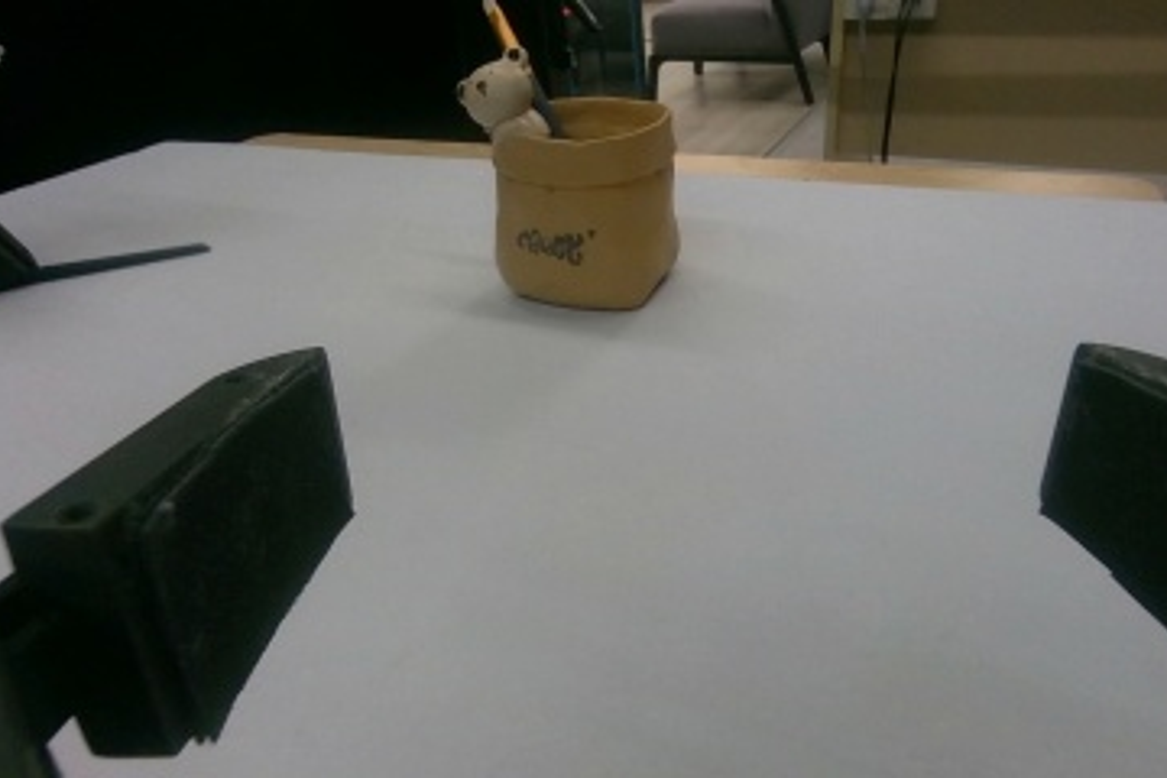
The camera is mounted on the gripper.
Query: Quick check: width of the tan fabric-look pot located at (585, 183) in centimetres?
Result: 7.6
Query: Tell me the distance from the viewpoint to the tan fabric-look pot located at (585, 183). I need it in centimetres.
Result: 28.2
